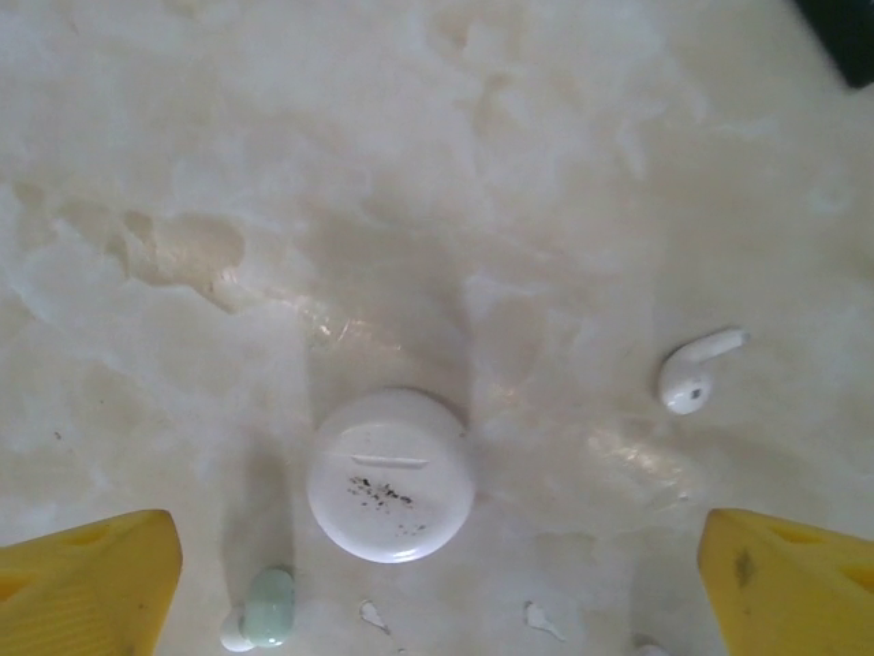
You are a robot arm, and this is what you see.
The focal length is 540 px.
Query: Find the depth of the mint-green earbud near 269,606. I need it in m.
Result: It's 0.156 m away.
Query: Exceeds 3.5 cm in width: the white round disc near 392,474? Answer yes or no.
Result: Yes
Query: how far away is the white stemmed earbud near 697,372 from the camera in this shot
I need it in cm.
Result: I'd say 16.0 cm.
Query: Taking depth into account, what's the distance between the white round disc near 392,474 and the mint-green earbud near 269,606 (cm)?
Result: ~5.5 cm
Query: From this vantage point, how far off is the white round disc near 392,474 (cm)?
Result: Maybe 14.8 cm.
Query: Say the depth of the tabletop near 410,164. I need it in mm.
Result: It's 168 mm away.
